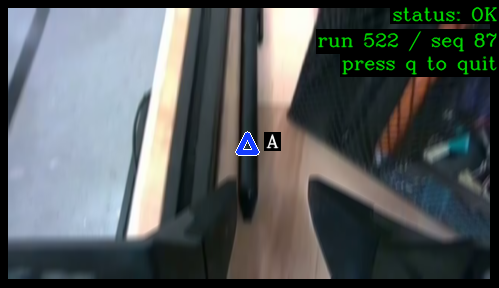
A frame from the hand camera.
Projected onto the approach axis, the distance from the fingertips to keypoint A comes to 2.1 centimetres.
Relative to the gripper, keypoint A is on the left.
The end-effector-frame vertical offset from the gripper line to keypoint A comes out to 1.4 centimetres up.
